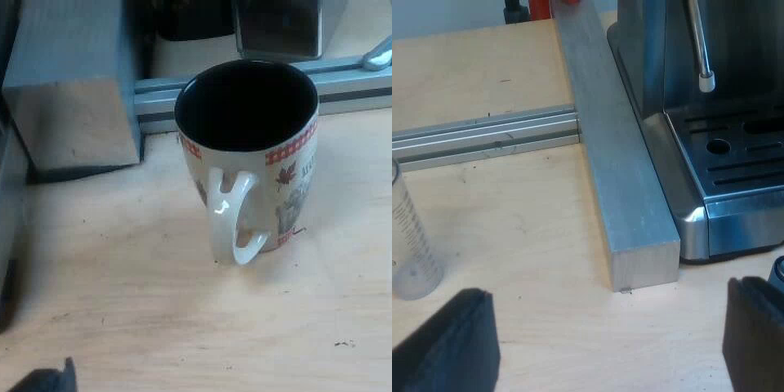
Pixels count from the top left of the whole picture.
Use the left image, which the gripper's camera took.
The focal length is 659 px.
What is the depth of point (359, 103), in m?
0.517
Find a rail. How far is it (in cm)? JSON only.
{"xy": [361, 81], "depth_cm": 49.8}
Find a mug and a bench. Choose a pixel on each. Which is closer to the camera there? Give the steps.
Mug: at (248, 163), depth ~ 35.8 cm
Bench: at (317, 326), depth ~ 40.2 cm
Depths: 35.8 < 40.2
Closer: mug
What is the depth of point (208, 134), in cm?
41.1
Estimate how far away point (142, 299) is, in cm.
42.7
